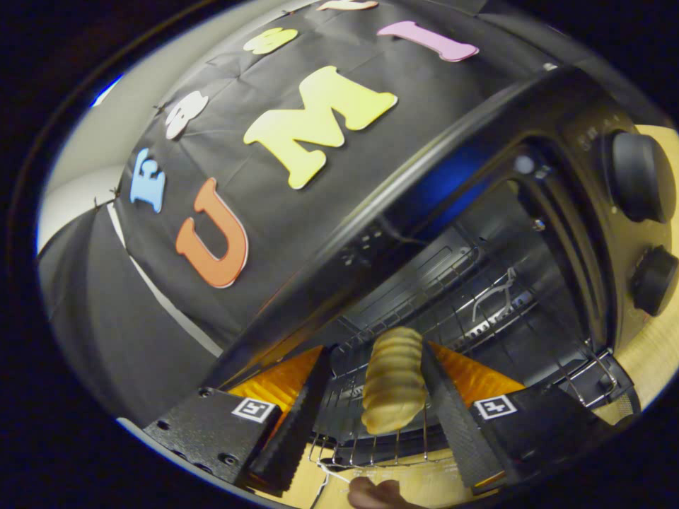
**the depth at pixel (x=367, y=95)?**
Estimated at 38.6 cm.

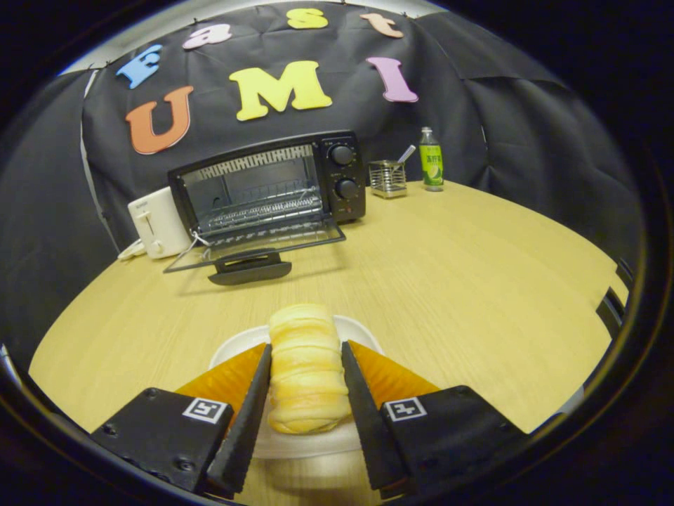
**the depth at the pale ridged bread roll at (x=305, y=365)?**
Estimated at 10.8 cm.

